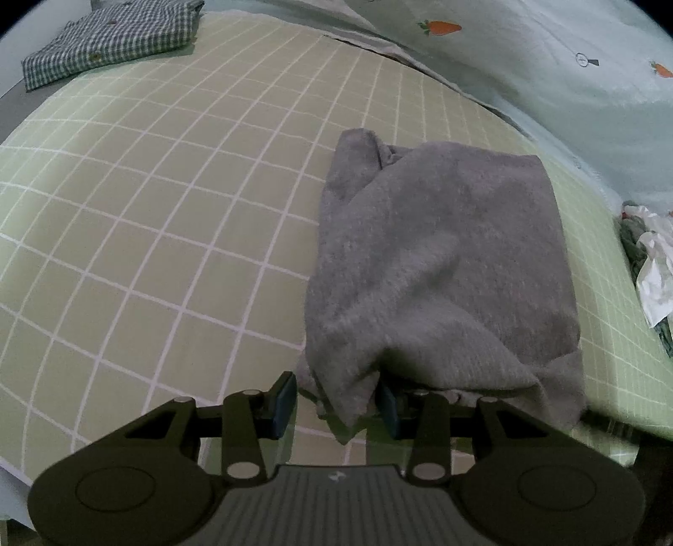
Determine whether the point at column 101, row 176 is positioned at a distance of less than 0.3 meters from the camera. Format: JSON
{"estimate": true}
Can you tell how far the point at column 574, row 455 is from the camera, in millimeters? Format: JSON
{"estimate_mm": 54}
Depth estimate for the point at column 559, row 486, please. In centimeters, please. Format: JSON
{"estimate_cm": 4.5}
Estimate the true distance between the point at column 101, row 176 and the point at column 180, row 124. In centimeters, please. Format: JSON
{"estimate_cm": 9.2}
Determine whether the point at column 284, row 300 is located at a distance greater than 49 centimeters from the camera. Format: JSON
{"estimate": false}
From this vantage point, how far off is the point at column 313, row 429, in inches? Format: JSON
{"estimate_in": 6.8}
